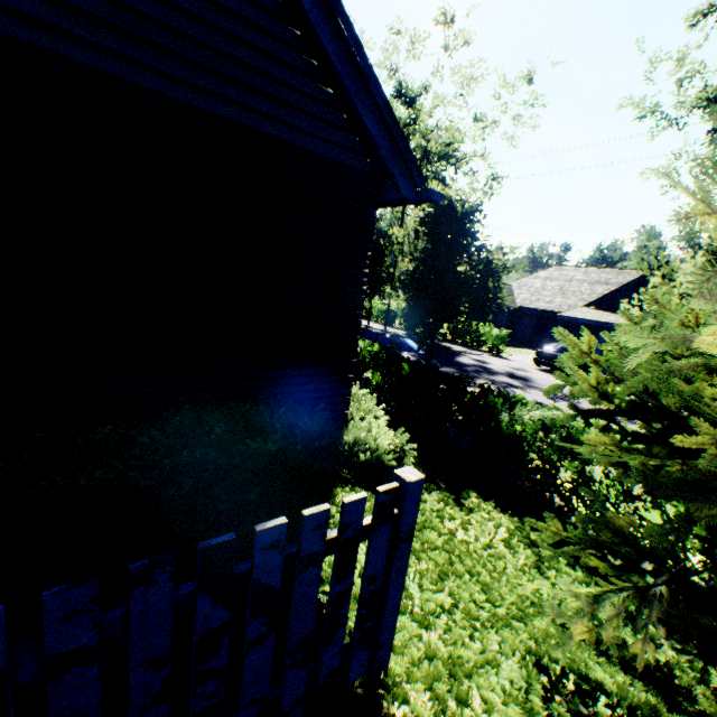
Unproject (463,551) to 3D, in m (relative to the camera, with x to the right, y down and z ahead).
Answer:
(1.20, 2.22, 4.12)

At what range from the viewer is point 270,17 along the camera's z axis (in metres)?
3.57

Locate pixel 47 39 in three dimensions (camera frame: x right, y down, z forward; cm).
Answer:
(-237, -243, 273)

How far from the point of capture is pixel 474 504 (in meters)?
5.68

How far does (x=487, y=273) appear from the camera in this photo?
1092 centimetres

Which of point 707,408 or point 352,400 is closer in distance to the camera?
point 707,408

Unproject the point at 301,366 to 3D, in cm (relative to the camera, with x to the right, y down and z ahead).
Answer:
(-76, 11, 479)

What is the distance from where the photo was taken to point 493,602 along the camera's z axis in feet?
10.4

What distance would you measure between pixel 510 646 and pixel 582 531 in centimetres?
169

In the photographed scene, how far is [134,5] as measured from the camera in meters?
2.97

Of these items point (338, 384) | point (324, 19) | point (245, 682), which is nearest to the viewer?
point (245, 682)

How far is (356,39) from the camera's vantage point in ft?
11.6

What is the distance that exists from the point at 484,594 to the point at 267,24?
585cm

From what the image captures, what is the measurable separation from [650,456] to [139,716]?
410 centimetres

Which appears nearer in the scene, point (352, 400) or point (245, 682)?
point (245, 682)

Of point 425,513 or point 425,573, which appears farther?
point 425,513

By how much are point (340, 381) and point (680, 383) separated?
3.73m

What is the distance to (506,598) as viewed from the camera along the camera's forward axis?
11.4 feet

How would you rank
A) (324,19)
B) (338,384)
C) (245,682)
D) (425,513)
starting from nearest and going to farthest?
(245,682), (324,19), (425,513), (338,384)

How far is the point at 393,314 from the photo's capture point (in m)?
32.7

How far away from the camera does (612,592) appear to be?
2955 millimetres

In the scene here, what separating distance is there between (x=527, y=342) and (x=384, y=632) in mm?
34817

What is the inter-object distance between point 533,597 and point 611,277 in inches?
1393
